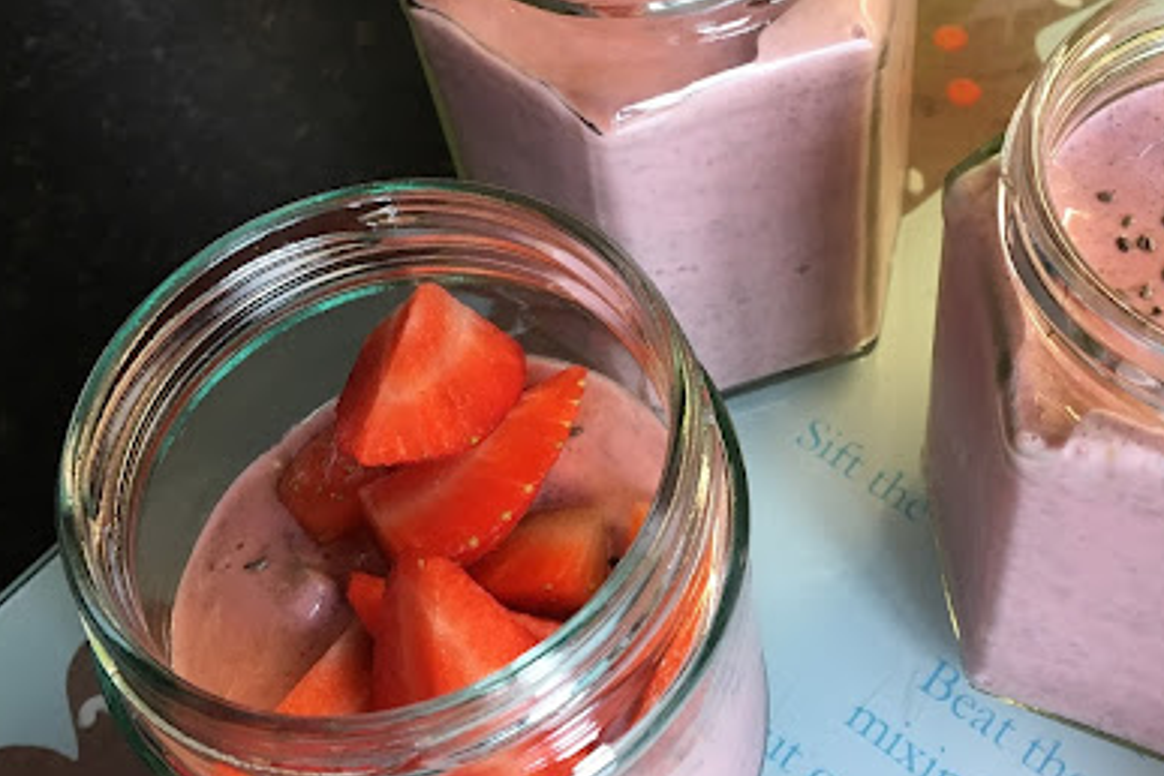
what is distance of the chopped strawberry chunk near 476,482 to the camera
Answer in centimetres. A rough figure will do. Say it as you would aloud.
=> Thirty-one centimetres
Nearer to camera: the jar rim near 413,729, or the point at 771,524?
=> The jar rim near 413,729
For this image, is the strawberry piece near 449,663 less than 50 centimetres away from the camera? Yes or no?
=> Yes
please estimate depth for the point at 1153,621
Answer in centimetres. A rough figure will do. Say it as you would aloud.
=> Thirty-two centimetres
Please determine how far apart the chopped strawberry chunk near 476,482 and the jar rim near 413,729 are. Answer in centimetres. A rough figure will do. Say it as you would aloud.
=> Four centimetres
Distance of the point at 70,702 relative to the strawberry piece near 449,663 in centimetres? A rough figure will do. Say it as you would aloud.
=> Nine centimetres
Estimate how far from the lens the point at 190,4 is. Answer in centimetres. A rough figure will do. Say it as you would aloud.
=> Forty-five centimetres
